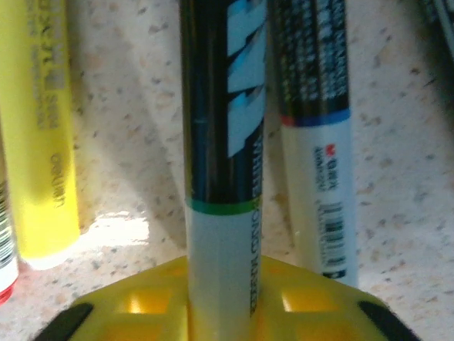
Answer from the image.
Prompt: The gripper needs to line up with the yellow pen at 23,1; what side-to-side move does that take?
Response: 4.1 cm to the left

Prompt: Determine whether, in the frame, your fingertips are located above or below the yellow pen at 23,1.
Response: below

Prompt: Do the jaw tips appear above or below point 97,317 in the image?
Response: above

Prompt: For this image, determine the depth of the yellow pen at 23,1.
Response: 6.0 cm

